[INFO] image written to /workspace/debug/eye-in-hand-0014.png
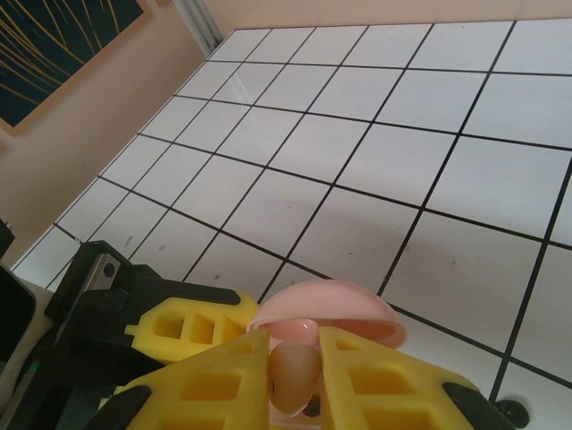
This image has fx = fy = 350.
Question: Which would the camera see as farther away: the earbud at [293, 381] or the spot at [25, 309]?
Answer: spot at [25, 309]

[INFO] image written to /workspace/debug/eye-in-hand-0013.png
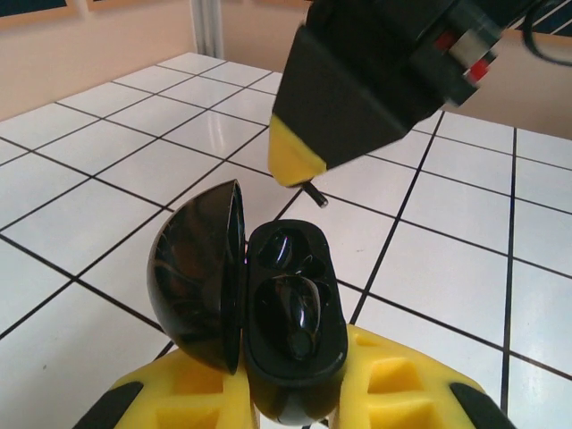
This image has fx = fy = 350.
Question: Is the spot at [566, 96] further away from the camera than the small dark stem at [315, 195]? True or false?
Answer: true

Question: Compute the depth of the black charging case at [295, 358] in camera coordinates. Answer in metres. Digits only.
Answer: 0.061

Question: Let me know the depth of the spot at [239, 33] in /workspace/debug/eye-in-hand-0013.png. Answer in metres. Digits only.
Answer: 0.701

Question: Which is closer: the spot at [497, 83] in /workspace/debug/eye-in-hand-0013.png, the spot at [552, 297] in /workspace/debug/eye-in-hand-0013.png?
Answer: spot at [552, 297] in /workspace/debug/eye-in-hand-0013.png

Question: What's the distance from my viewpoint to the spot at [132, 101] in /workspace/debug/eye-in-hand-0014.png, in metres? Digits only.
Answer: 0.671

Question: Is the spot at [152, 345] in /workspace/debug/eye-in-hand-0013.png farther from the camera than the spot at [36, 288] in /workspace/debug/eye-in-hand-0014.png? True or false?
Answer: true

